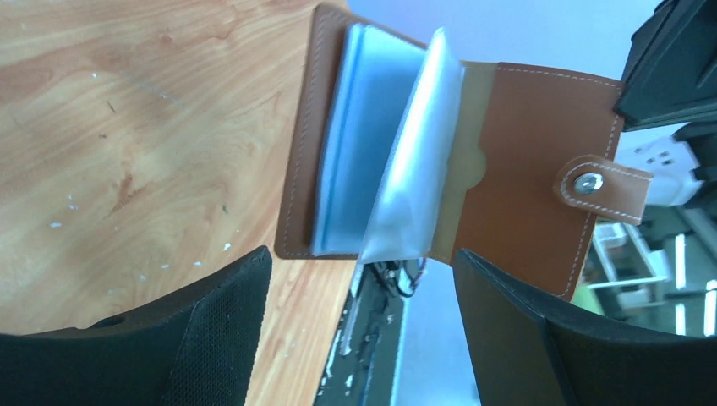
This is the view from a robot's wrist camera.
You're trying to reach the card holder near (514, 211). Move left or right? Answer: Right
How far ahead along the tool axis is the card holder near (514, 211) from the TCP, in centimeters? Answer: About 3cm
